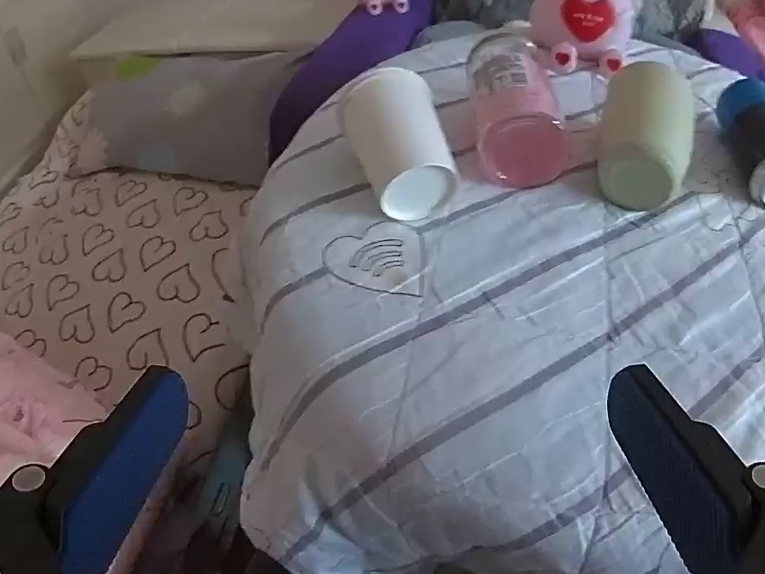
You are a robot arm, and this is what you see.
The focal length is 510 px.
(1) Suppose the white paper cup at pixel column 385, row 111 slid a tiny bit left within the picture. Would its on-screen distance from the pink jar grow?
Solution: yes
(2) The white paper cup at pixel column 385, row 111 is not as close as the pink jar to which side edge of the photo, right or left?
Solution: right
